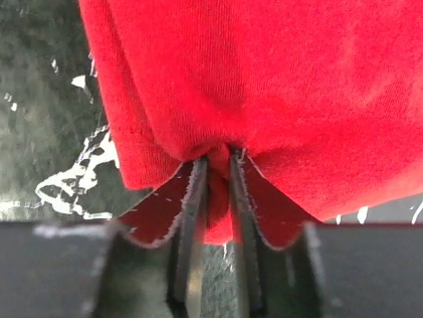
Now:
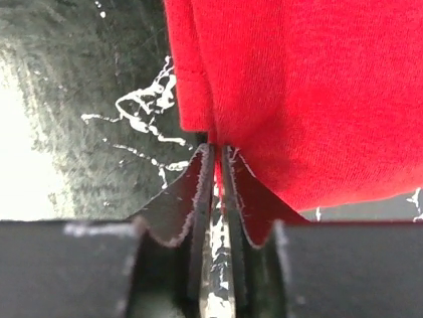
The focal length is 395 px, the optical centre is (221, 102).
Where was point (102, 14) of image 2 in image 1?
[14, 107]
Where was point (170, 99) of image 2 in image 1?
[92, 179]
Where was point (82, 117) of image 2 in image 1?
[0, 208]
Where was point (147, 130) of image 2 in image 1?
[71, 211]
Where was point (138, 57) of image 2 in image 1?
[55, 144]
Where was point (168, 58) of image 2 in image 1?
[87, 141]
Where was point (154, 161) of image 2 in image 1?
hidden
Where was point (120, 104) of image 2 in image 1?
[40, 190]
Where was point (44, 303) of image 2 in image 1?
on the gripper
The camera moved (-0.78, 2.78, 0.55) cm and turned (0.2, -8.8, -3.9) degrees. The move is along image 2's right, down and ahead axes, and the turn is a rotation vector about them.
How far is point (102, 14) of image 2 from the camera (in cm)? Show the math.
In image 1: (14, 107)
Lens distortion: small
Without the rotation = (14, 107) rotated by (-0.2, 8.8, 3.9) degrees = (86, 97)
Disparity in y = 97 - 14 = 83 px
Pixels from centre = 97 - 102 = -5 px
Depth = (focal length × move down - pixels from centre × move ahead) / disparity = (395 × 2.78 - (-5) × 0.55) / 83 = (1098.1 - (-2.75)) / 83 = 1100.85 / 83 = 13.3 cm
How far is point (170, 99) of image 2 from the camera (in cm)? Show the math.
In image 1: (92, 179)
Lens distortion: small
Without the rotation = (92, 179) rotated by (-0.2, 8.8, 3.9) degrees = (152, 171)
Disparity in y = 171 - 99 = 72 px
Pixels from centre = 171 - 102 = 69 px
Depth = (focal length × move down - pixels from centre × move ahead) / disparity = (395 × 2.78 - 69 × 0.55) / 72 = (1098.1 - 37.95) / 72 = 1060.15 / 72 = 14.7 cm
